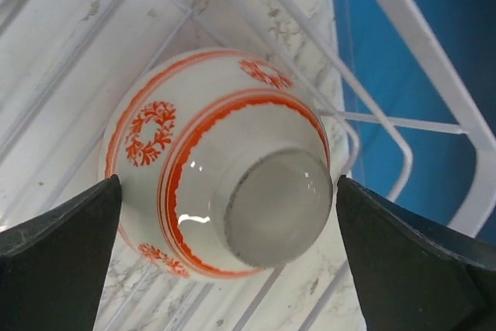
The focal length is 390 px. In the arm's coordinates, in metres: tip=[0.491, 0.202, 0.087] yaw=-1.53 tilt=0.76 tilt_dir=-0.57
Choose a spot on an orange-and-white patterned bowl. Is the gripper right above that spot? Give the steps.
Orange-and-white patterned bowl: at (215, 146)
Where the gripper would land: (227, 187)
Offset right in the picture ≈ -0.010 m
Offset up in the picture ≈ 0.020 m
Picture right, in the arm's axes = (cos(yaw), sin(yaw)) = (cos(-1.53), sin(-1.53)) = (0.041, -0.999)
Picture up, in the arm's axes = (-sin(yaw), cos(yaw)) = (0.999, 0.041)
Move = offset right * picture right + offset up * picture up = -0.010 * (0.041, -0.999) + 0.020 * (0.999, 0.041) = (0.020, 0.011) m
New position = tip + move = (0.491, 0.202) + (0.020, 0.011) = (0.511, 0.213) m
Distance to move = sqrt(0.020^2 + 0.011^2) = 0.023 m
Lined up (within 0.02 m)? 0.023 >= 0.02, so no
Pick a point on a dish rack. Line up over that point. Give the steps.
Dish rack: at (31, 83)
Where the gripper would land: (227, 187)
Offset right in the picture ≈ -0.062 m
Offset up in the picture ≈ 0.036 m
Picture right, in the arm's axes = (cos(yaw), sin(yaw)) = (cos(-1.53), sin(-1.53)) = (0.041, -0.999)
Picture up, in the arm's axes = (-sin(yaw), cos(yaw)) = (0.999, 0.041)
Move = offset right * picture right + offset up * picture up = -0.062 * (0.041, -0.999) + 0.036 * (0.999, 0.041) = (0.033, 0.063) m
New position = tip + move = (0.491, 0.202) + (0.033, 0.063) = (0.524, 0.265) m
Distance to move = sqrt(0.033^2 + 0.063^2) = 0.071 m
Lined up to begin with (within 0.02 m)? 0.071 >= 0.02, so no
